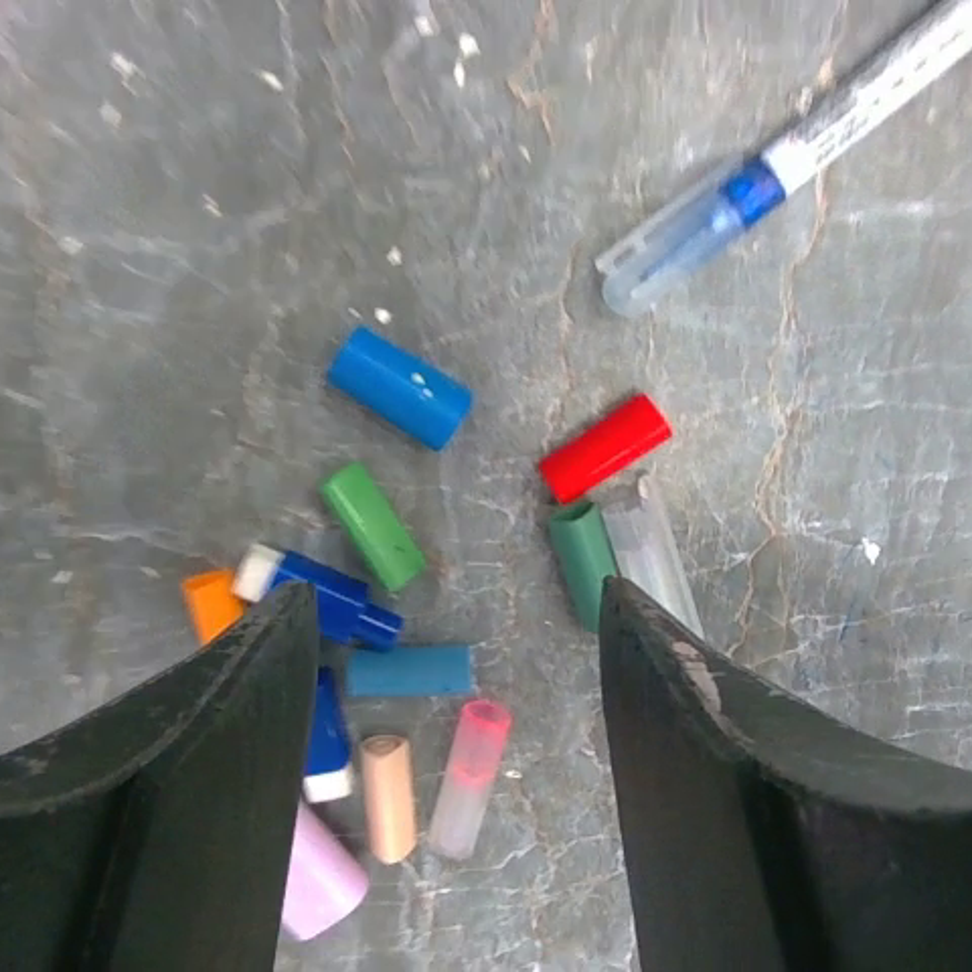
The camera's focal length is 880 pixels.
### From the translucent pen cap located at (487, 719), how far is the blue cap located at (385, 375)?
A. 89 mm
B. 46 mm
A.

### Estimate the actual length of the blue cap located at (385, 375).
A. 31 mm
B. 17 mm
A.

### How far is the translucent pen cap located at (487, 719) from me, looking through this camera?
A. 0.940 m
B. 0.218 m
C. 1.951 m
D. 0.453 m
B.

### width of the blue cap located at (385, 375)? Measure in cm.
1.5 cm

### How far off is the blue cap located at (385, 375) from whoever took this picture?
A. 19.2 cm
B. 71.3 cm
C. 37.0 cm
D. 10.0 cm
A.

